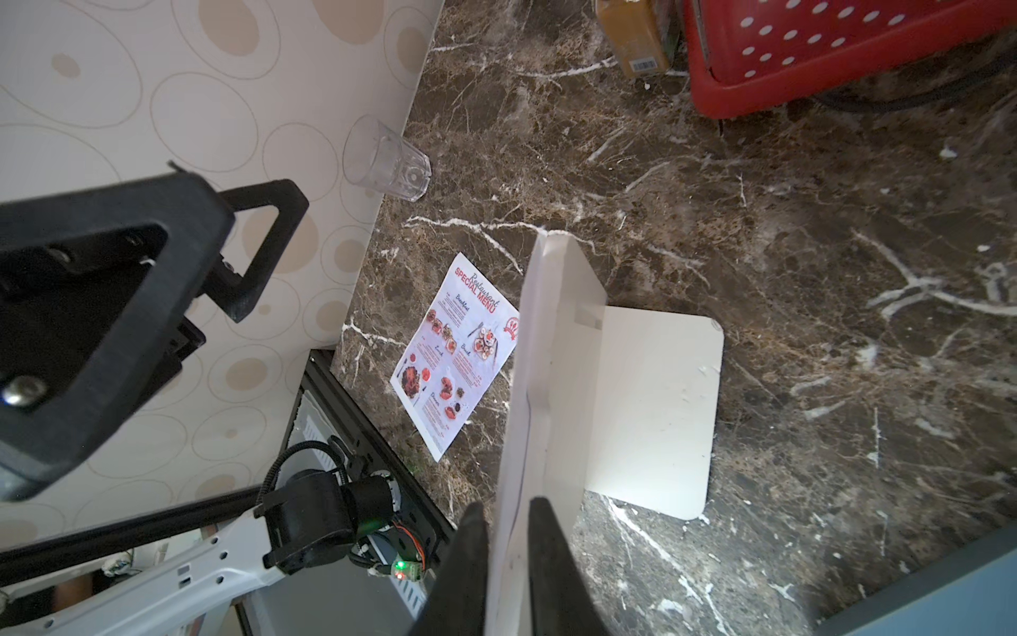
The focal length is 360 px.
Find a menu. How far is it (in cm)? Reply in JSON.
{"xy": [461, 347], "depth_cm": 43.9}
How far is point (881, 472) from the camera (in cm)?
22.0
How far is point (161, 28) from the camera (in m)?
0.39
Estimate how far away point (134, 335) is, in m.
0.10
